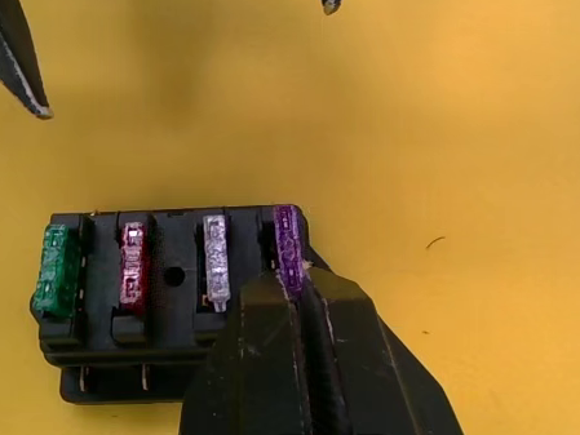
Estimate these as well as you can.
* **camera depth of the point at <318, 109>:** 165 millimeters
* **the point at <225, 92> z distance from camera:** 165 millimeters
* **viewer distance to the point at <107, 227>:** 125 millimeters
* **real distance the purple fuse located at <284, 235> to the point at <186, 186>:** 52 millimeters
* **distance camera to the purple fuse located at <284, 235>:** 110 millimeters
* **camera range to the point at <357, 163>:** 158 millimeters
